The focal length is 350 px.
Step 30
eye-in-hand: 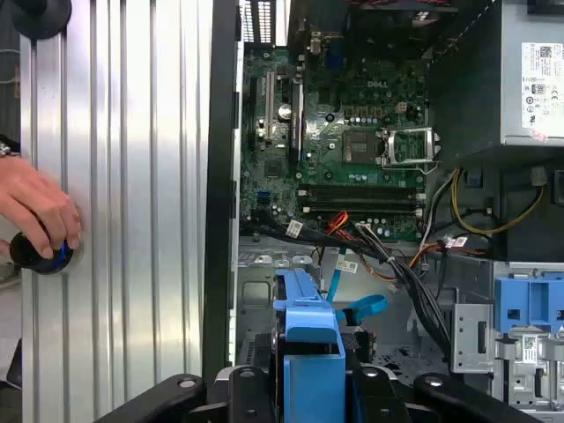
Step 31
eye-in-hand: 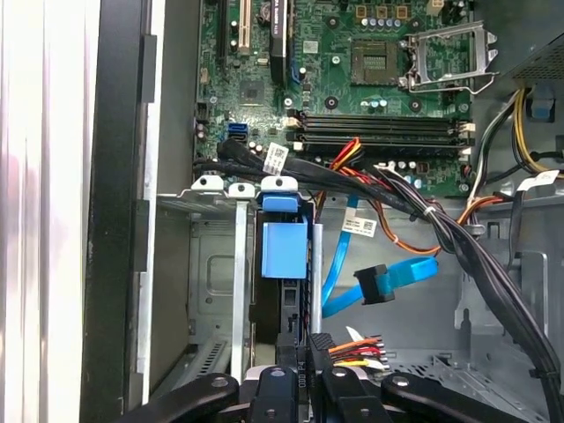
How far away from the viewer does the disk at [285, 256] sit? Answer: around 165mm
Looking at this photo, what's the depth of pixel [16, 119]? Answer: around 329mm
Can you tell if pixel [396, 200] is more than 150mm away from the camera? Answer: yes
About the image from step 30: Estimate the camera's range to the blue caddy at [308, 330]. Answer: around 115mm
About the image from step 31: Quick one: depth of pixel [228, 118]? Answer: around 308mm
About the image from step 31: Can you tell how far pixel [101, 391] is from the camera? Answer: around 146mm
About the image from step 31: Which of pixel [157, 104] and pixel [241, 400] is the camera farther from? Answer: pixel [157, 104]
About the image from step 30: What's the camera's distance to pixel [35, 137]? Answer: around 457mm
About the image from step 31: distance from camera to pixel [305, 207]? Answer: around 174mm
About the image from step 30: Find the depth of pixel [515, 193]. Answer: around 436mm
